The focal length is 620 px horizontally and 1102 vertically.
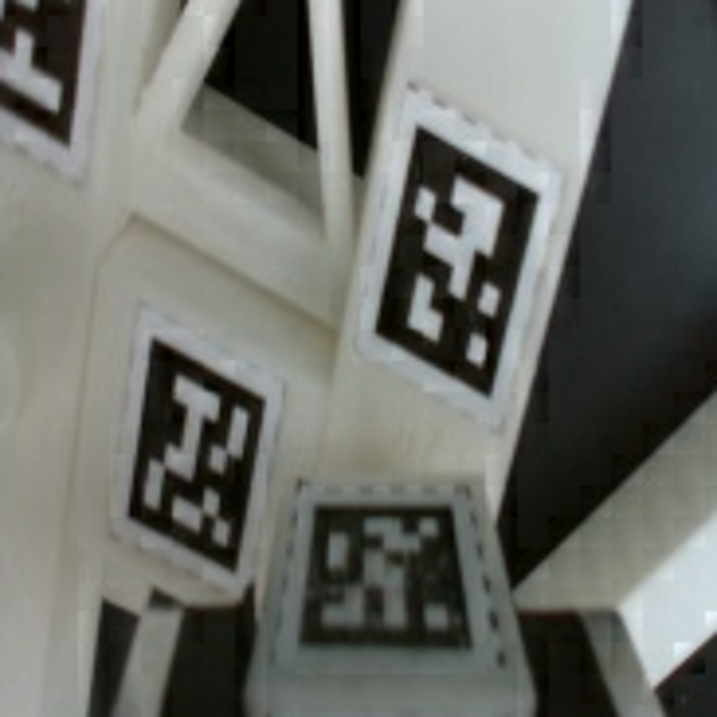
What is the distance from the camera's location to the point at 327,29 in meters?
0.11

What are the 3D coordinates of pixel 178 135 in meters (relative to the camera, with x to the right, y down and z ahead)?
(-0.034, -0.023, 0.113)

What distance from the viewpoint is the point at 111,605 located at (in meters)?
0.23

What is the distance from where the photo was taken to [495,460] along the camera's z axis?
0.360ft

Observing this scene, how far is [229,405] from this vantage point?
11.0 centimetres

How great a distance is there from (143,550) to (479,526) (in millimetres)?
66

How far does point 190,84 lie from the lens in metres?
0.11

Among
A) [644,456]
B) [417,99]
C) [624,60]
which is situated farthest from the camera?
[644,456]

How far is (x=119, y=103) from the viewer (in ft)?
0.34

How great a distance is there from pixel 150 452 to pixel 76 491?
0.01m

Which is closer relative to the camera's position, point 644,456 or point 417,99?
point 417,99

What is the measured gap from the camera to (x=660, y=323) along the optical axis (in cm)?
20.2

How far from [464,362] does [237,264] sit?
0.04 metres

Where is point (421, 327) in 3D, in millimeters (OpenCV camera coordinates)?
(11, -3, 106)

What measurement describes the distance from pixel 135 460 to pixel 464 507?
6.2cm

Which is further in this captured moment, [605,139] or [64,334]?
[605,139]

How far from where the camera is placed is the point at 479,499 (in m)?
0.09

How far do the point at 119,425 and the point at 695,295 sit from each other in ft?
0.57

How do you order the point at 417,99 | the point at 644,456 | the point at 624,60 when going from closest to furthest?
the point at 417,99
the point at 624,60
the point at 644,456

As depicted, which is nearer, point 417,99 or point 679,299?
point 417,99

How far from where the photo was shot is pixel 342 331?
0.11 m

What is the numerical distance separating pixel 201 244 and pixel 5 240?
33 mm

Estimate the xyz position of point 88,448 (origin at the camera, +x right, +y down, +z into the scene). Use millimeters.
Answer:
(-49, 9, 111)
